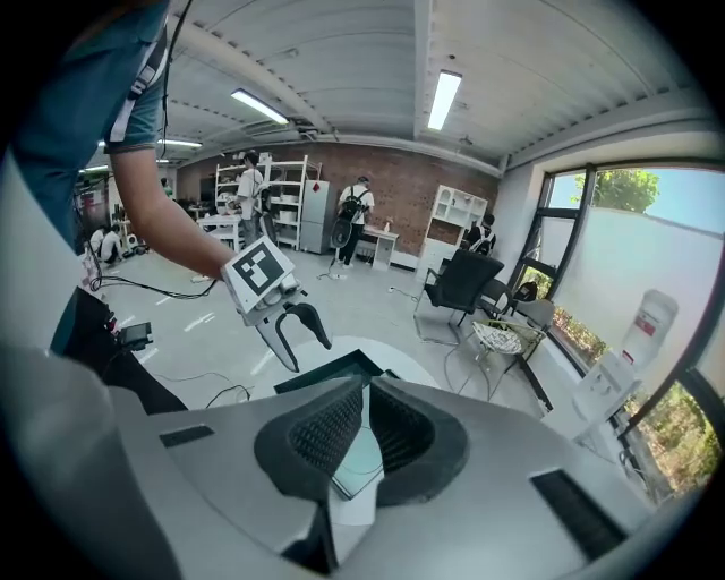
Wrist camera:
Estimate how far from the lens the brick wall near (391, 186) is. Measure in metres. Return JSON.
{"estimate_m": 3.87}

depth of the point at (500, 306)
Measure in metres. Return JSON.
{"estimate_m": 2.20}

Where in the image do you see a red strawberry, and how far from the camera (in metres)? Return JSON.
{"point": null, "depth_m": null}

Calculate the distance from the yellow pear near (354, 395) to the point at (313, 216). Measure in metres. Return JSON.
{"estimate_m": null}

